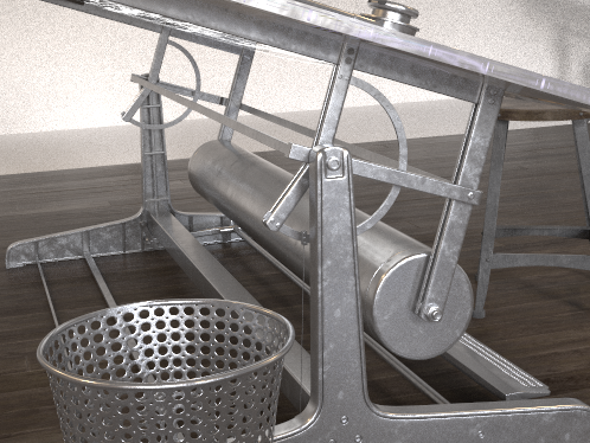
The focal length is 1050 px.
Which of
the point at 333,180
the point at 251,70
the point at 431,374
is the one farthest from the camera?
the point at 251,70

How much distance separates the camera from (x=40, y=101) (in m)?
6.45

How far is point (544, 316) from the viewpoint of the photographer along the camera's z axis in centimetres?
267

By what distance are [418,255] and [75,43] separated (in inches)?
195

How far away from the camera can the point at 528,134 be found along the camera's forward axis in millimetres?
5566

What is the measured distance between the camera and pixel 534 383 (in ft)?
6.77

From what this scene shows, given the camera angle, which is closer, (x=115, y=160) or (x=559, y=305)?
(x=559, y=305)

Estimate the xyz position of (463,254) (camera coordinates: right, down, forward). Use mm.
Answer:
(516, 96, 3269)

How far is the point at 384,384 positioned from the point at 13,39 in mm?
4715

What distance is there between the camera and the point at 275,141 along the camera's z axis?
1.81 metres

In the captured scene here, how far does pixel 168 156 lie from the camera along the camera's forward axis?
17.5 ft

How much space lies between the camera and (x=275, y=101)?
6.92 meters

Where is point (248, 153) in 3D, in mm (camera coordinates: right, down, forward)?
(-137, -199, 3058)

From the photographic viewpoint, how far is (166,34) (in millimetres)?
3241

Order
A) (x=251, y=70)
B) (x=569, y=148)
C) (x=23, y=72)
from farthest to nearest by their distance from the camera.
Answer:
(x=251, y=70)
(x=23, y=72)
(x=569, y=148)

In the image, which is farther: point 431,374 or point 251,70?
point 251,70

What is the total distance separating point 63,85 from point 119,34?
48cm

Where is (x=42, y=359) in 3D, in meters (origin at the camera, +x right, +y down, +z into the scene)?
(-0.33, 0.18, 1.39)

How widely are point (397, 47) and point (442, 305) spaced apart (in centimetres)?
54

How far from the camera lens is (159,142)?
3390 mm

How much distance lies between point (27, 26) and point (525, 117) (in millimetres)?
4467

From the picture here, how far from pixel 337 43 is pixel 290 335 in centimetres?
54

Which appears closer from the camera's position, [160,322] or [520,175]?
[160,322]
